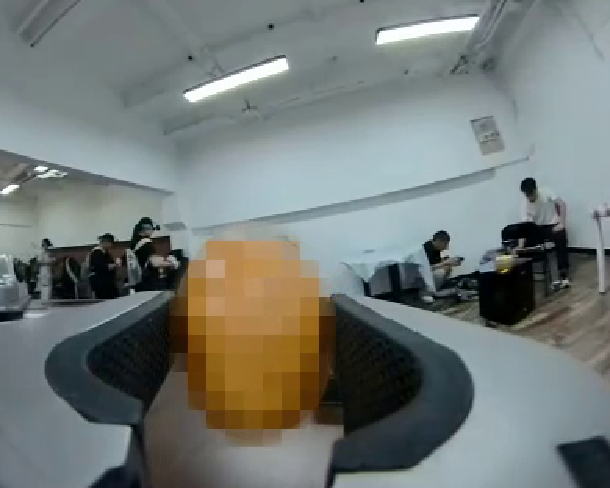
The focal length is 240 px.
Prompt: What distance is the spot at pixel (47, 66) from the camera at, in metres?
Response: 1.20 m

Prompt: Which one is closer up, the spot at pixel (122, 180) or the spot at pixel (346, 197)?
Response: the spot at pixel (122, 180)

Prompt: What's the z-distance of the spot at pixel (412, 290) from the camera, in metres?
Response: 3.64 m

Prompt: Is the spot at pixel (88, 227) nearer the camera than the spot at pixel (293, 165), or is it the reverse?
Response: the spot at pixel (293, 165)

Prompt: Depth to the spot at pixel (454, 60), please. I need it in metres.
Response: 2.96 m

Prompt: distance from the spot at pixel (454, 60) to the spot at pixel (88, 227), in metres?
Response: 8.66 m

